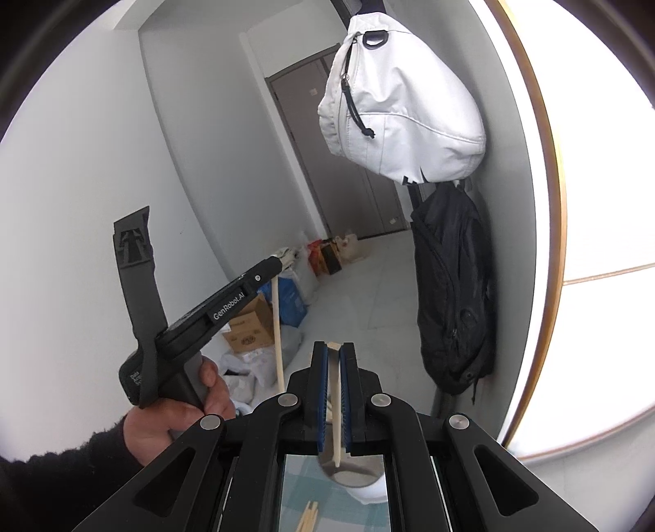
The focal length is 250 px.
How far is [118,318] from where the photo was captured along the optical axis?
2.591ft

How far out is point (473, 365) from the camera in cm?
42.9

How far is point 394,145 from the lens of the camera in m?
0.279

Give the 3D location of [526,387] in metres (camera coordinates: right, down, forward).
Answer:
(0.266, 0.142, 0.253)

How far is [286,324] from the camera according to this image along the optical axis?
4.844 feet

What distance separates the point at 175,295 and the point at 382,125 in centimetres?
121.6

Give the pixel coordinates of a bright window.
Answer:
[606, 246]

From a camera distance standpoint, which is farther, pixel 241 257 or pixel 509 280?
pixel 241 257

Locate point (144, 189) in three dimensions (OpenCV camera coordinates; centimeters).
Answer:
(-95.4, -48.0, 93.4)

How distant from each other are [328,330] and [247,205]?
41.64 inches

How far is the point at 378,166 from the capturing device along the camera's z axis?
319mm

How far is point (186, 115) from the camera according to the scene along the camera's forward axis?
3.811 feet

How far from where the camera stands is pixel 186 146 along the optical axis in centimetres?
118.9

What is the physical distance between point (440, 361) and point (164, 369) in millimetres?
487

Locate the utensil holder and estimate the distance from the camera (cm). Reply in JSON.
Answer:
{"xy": [356, 475], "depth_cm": 25.0}

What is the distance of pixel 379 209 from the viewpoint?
2400 mm

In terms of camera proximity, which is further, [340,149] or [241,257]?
[241,257]

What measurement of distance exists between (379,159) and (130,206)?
3.915ft

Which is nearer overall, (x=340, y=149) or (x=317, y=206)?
(x=340, y=149)
